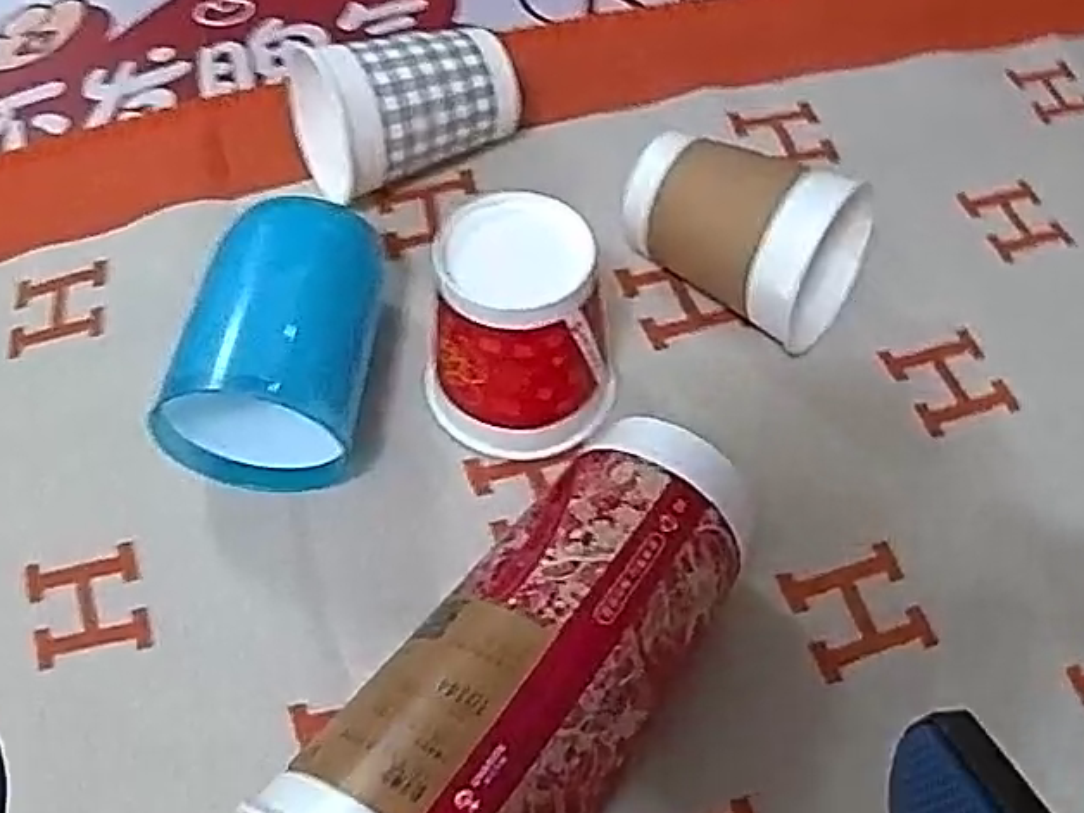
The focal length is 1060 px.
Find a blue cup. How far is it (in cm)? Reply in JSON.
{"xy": [278, 349], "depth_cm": 37.0}
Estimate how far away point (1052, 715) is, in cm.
32.5
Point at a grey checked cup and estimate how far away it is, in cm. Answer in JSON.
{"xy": [416, 102], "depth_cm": 44.6}
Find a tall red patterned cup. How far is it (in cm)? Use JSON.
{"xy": [529, 686], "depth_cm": 27.6}
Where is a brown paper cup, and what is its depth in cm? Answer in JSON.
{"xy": [744, 240], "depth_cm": 38.5}
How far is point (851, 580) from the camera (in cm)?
36.3
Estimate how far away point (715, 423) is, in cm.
40.5
